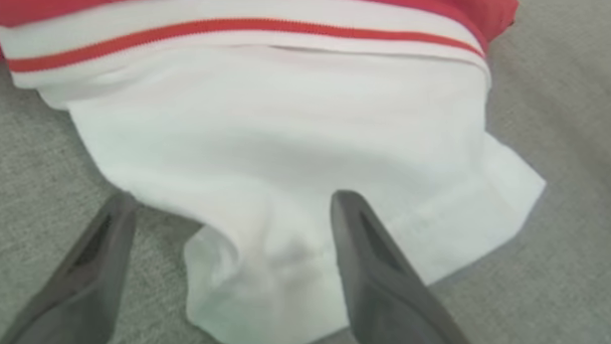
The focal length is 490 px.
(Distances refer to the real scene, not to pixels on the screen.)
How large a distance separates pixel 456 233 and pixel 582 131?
0.12 meters

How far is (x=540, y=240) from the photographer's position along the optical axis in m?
0.17

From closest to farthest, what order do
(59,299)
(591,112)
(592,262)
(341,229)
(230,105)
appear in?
(59,299) < (341,229) < (230,105) < (592,262) < (591,112)

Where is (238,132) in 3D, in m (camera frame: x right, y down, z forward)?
(-0.017, -0.010, 0.124)

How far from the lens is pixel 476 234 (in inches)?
5.98

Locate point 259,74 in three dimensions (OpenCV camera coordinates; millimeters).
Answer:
(-13, -27, 138)

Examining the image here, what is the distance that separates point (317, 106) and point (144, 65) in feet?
0.16

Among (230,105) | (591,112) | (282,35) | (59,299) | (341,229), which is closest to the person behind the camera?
(59,299)

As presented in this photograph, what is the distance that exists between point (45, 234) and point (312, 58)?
0.294ft

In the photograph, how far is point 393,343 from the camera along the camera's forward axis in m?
0.08

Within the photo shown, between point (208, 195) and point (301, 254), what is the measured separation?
2.8 centimetres

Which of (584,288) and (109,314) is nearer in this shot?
(109,314)

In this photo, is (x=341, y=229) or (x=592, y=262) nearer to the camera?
(x=341, y=229)

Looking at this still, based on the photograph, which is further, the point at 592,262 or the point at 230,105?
the point at 592,262

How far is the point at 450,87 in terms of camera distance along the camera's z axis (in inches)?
6.36

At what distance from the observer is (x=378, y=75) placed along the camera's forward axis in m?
0.15

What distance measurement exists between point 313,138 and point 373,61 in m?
0.04

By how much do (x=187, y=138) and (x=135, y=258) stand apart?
33mm

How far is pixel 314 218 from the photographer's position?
0.13 meters

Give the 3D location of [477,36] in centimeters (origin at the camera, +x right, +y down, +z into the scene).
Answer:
(6.1, -4.8, 18.7)

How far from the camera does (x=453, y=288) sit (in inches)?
5.87

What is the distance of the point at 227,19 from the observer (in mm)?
143

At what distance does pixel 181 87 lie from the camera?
129 millimetres
